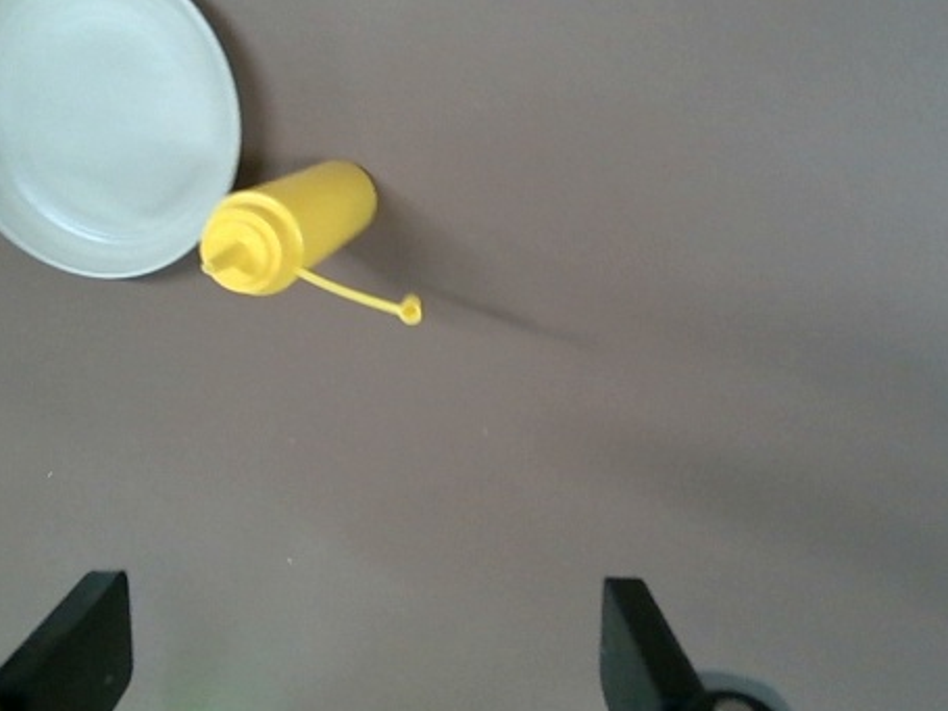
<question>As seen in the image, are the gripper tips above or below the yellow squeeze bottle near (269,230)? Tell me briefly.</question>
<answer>In the image, the gripper tips are below the yellow squeeze bottle near (269,230).</answer>
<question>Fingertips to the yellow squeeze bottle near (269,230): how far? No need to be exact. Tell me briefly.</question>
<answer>It's 9 inches.</answer>
